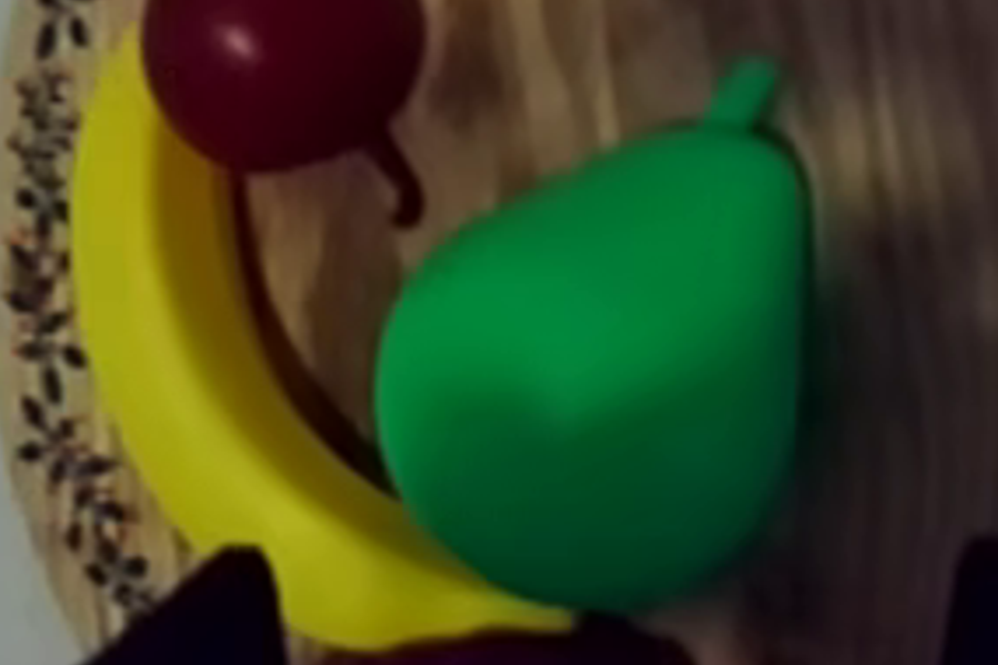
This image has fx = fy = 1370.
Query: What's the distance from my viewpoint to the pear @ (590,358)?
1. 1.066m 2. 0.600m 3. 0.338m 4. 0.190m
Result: 4.
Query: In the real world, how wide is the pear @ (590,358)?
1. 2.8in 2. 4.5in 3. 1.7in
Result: 1.
